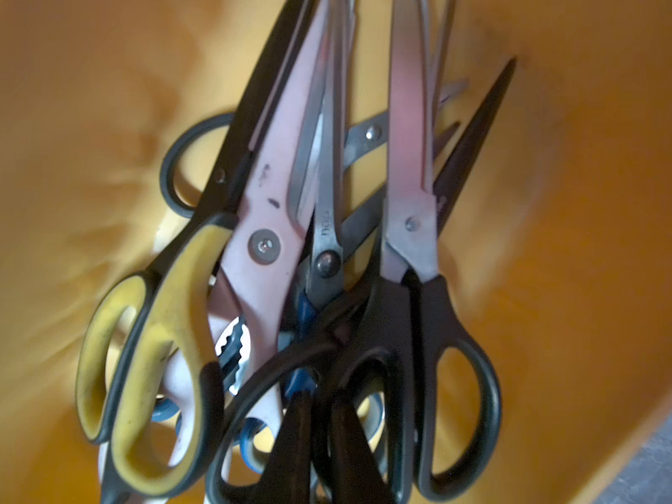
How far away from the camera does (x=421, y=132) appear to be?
92mm

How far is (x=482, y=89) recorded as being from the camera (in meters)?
0.110

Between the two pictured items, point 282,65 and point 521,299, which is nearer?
point 282,65

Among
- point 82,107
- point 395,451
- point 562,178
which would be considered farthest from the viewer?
point 562,178

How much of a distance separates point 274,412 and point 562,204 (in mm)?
125

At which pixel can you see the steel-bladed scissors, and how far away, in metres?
(265, 244), 0.096 metres

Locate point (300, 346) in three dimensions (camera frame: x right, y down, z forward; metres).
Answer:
(-0.012, 0.030, 0.097)

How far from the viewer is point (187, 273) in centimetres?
8.4

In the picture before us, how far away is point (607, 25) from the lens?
8.1 centimetres

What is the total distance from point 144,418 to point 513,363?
127mm

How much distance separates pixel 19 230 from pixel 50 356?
0.055 metres

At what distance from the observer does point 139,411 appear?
87 millimetres

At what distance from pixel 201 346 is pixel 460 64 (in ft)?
0.419

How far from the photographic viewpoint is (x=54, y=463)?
0.344 feet

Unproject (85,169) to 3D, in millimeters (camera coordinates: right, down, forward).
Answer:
(-72, -22, 76)

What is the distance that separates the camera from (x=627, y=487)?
197 millimetres

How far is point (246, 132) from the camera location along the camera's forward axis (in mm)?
87

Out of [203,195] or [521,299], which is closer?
[203,195]
